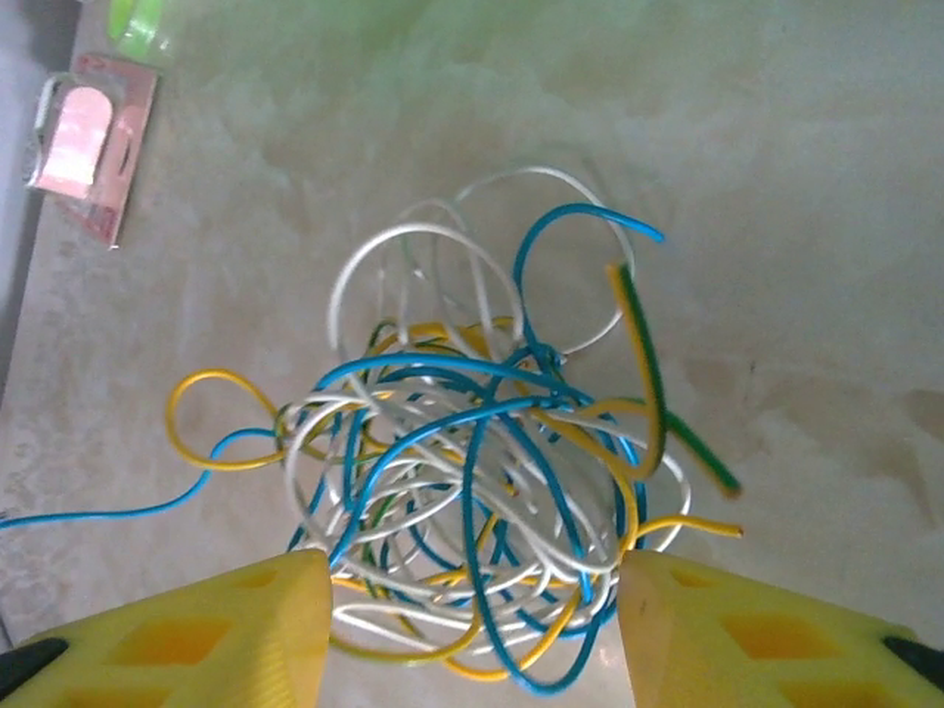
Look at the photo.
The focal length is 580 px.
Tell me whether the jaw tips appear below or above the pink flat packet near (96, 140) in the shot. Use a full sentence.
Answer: In the shot, the jaw tips are below the pink flat packet near (96, 140).
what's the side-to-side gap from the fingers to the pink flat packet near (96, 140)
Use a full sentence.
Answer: The lateral move that lines the hand up with the pink flat packet near (96, 140) is 8.0 inches left.
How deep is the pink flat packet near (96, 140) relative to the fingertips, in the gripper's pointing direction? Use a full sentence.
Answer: Along the tool axis, the pink flat packet near (96, 140) sits beyond the tool tip by 10.4 inches.
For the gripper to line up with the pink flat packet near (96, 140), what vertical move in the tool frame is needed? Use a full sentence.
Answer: In the gripper frame, the vertical correction needed to align with the pink flat packet near (96, 140) is 1.7 inches up.
